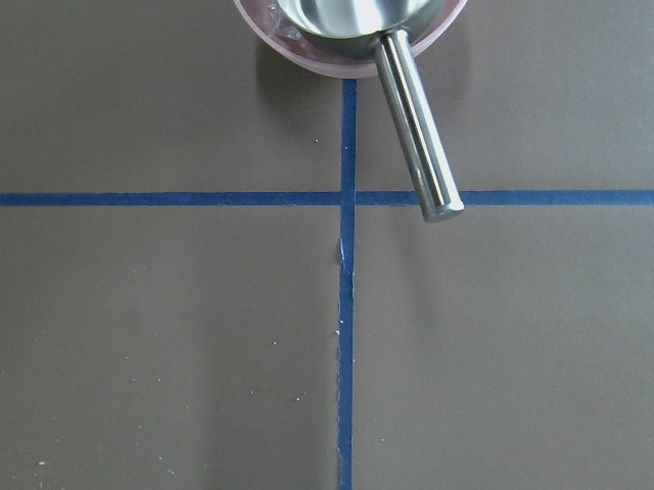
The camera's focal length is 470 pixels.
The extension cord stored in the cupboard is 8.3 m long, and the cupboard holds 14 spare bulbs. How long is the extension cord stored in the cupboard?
The extension cord is 8.3 m long.
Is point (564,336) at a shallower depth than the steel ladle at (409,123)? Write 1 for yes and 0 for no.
0
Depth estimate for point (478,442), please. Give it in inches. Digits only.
12.8
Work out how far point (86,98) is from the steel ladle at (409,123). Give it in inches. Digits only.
10.4
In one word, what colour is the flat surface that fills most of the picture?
Grey
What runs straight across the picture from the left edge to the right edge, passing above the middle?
It is a straight blue line that looks like a strip of tape.
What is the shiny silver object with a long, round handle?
It is a metal ladle or a small pan-like scoop.
